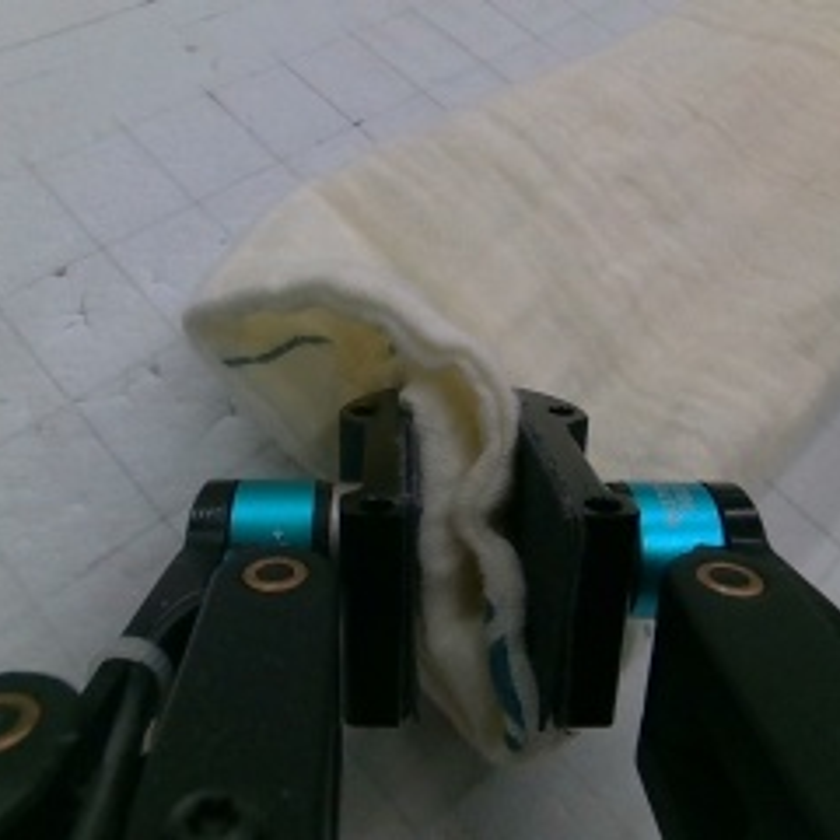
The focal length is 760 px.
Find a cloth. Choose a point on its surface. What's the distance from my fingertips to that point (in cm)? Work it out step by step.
Where the fingertips would meet: pixel (446, 470), depth ≈ 11.4 cm
Cloth: pixel (652, 246), depth ≈ 14.1 cm
Forward = object depth - fingertip depth = 14.1 - 11.4 = 2.7 cm
Right of the fingertips ≈ 4.1 cm
Down from the fingertips ≈ -4.0 cm
Total distance = √(forward² + right² + down²) = √(2.7² + 4.1² + (-4.0)²) = 6.3 cm
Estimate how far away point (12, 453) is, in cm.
11.0
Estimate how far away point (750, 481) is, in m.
0.115
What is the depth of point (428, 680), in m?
0.087
